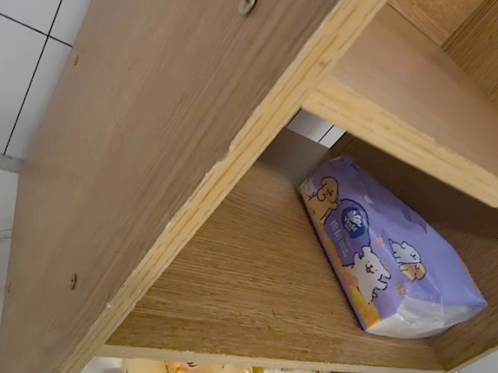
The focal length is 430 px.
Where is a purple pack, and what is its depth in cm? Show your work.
Position in the image: (405, 276)
Opposite edges: (337, 275), (426, 223)
Size in the image = √((426 − 337)² + (275 − 223)²) = 103 px
Real size ≈ 8.1 cm
Distance = focal length × real size ÷ size in the image = 430 × 8.1 ÷ 103 = 33.8 cm
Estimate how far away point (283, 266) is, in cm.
31.9
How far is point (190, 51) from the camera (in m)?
0.165
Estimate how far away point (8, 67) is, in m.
0.408
